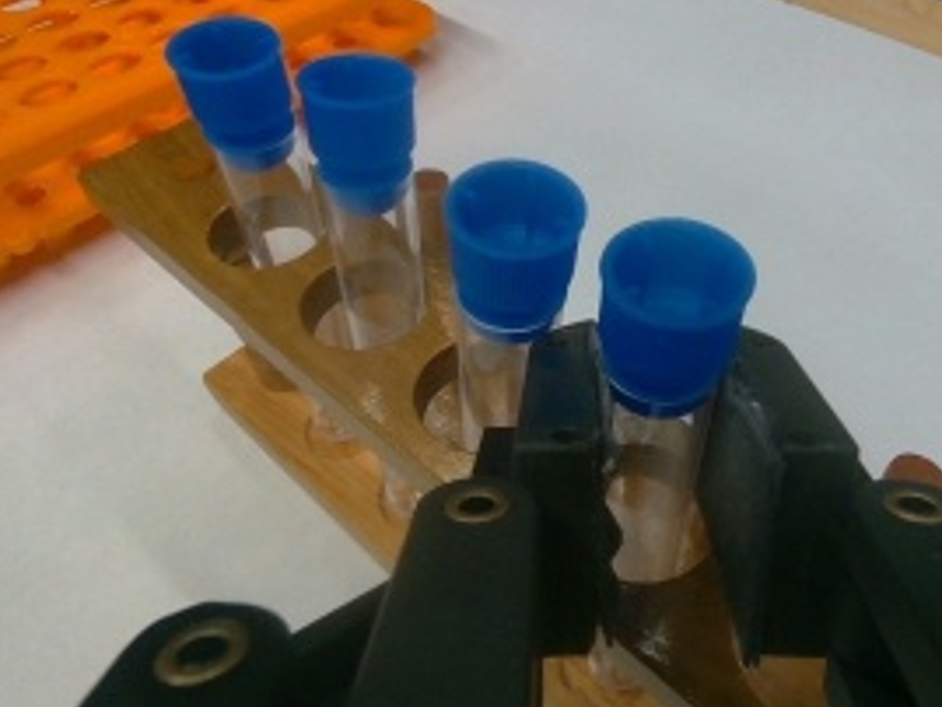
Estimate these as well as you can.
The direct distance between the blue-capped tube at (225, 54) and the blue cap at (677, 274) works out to 8.5cm.
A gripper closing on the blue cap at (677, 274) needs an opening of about 1.2cm.
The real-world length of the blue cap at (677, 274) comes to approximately 1.8cm.
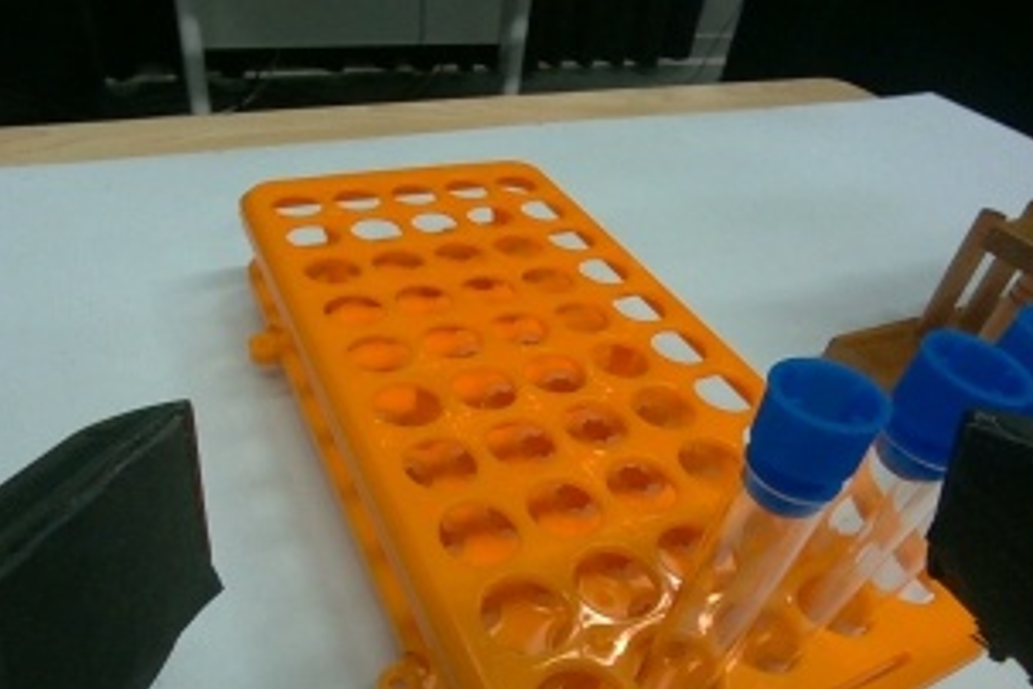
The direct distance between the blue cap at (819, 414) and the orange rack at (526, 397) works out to 10.8cm.
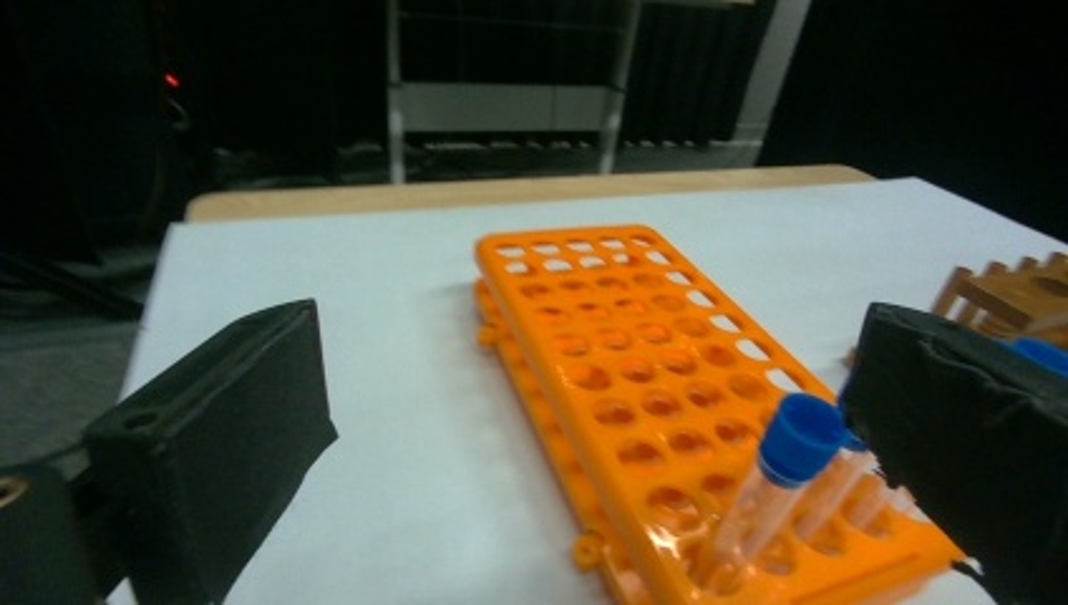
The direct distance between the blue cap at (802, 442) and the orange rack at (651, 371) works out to 12.8cm.
